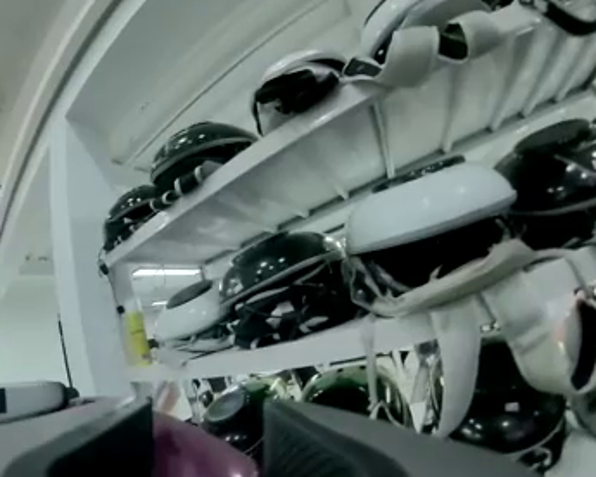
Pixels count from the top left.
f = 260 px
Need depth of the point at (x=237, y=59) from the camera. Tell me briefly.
About 137.9cm.
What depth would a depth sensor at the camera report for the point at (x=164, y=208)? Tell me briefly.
The point at (x=164, y=208) sits about 64.2cm away.
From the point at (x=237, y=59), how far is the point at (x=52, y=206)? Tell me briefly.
Close to 129.3cm.
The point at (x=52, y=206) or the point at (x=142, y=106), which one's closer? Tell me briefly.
The point at (x=52, y=206) is in front.
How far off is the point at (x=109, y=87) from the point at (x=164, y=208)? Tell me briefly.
They're about 79.8cm apart.
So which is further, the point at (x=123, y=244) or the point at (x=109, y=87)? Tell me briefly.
The point at (x=109, y=87), it's more distant.
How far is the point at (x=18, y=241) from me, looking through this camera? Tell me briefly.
Estimated at 139.8cm.
